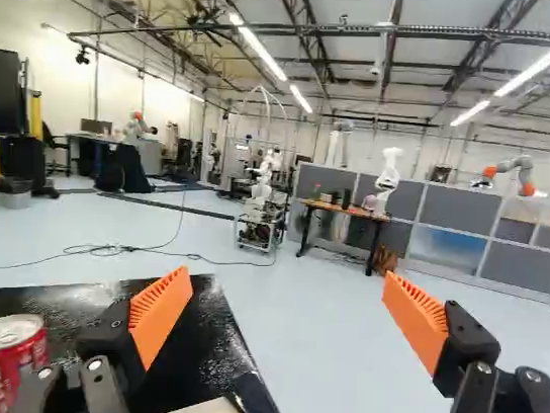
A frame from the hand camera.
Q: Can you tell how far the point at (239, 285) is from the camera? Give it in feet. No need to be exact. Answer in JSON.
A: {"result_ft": 7}
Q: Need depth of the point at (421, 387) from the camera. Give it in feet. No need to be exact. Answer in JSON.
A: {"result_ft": 4}
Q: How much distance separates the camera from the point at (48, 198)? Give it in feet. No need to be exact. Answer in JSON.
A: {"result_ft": 13}
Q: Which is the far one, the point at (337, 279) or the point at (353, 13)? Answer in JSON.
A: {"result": "point at (353, 13)"}
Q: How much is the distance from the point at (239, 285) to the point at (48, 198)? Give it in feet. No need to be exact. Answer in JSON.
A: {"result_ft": 12}
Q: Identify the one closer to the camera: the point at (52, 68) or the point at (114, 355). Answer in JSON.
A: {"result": "point at (114, 355)"}
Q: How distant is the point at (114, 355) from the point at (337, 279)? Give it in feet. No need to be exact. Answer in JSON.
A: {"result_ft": 9}
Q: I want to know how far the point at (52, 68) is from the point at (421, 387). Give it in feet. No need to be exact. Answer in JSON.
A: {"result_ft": 26}
